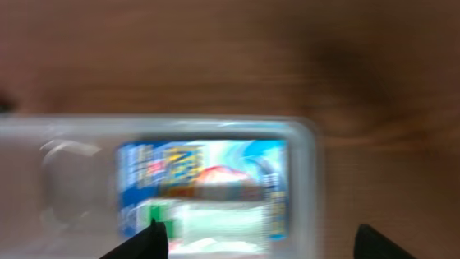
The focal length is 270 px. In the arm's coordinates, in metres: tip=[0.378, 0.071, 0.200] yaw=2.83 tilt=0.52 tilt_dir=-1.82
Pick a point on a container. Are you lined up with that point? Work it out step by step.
Container: pixel (61, 165)
Where the gripper would land: (267, 197)
Error right in the picture ~ -0.247 m
Error up in the picture ~ 0.031 m
Picture right, in the arm's axes = (cos(yaw), sin(yaw)) = (cos(2.83), sin(2.83)) = (-0.952, 0.307)
Picture up, in the arm's axes = (-sin(yaw), cos(yaw)) = (-0.307, -0.952)
Move = error right * picture right + error up * picture up = -0.247 * (-0.952, 0.307) + 0.031 * (-0.307, -0.952) = (0.226, -0.105) m
Target = tip + move = (0.378, 0.071) + (0.226, -0.105) = (0.604, -0.034) m
Length of the move = sqrt(0.226**2 + (-0.105)**2) = 0.249 m
Lined up (within 0.02 m)? 0.249 >= 0.02, so no
